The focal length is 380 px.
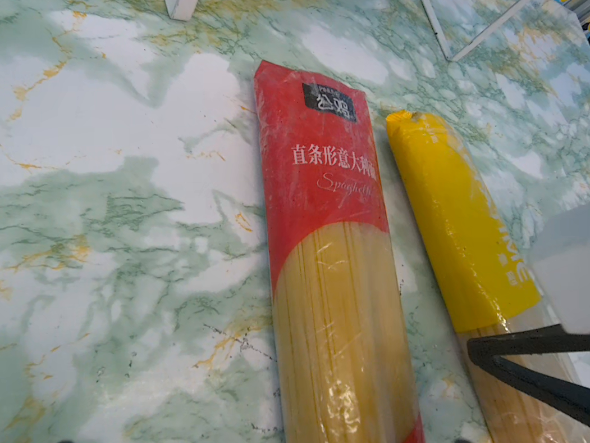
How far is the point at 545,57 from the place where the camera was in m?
0.546

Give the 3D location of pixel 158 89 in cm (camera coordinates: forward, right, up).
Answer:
(20.9, -7.7, 6.9)

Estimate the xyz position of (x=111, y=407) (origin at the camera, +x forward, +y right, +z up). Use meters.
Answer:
(0.145, -0.076, -0.072)

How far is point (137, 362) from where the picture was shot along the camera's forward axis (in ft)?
0.512

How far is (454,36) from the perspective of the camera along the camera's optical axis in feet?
1.393

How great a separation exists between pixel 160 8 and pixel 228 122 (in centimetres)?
7.7

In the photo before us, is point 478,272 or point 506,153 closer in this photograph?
point 478,272

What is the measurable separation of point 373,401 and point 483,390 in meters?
0.122

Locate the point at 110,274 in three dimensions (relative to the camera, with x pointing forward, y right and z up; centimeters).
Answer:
(16.3, -8.3, -2.2)

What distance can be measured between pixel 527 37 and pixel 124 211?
56.7 cm

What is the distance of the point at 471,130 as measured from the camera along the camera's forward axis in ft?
1.234

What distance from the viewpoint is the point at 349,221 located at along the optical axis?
0.203 metres

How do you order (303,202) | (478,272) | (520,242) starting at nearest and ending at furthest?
(303,202) < (478,272) < (520,242)

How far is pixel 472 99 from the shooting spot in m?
0.397

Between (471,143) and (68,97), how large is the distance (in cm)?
33.2

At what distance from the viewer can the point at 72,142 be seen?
0.174m

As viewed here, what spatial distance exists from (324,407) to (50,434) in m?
0.111

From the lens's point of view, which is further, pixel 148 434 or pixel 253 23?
pixel 253 23

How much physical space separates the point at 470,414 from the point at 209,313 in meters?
0.186

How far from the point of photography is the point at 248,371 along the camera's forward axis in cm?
18.2

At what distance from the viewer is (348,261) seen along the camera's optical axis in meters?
0.194

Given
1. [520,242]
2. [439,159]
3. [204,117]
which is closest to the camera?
[204,117]

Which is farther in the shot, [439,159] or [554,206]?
[554,206]
